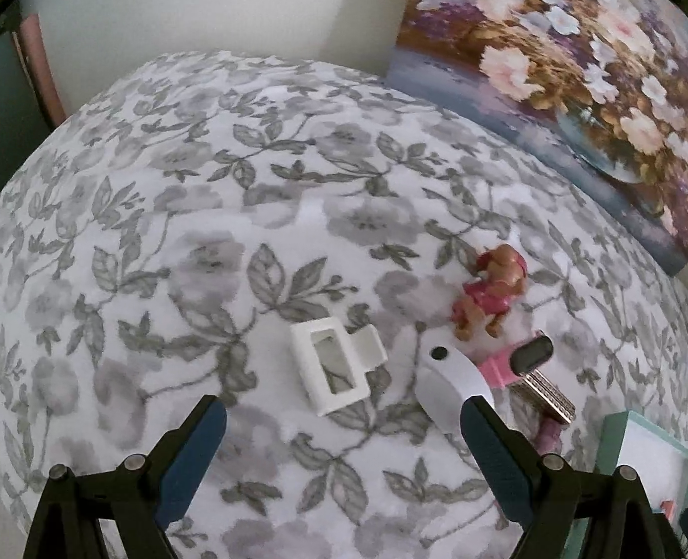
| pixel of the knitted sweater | Not found |
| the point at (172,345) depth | 18.2 centimeters |
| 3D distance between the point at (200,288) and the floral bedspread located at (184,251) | 3.7 centimeters |
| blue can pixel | No blue can in this image |
